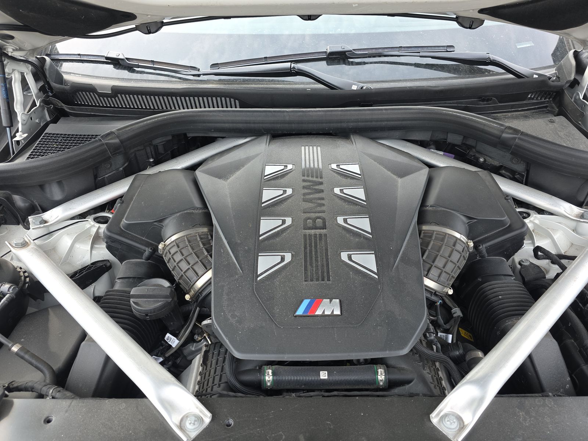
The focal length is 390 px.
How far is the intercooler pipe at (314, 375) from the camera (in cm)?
64.0
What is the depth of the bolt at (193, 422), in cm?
58.0
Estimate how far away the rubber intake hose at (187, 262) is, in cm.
76.0
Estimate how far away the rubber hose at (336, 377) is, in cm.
64.0
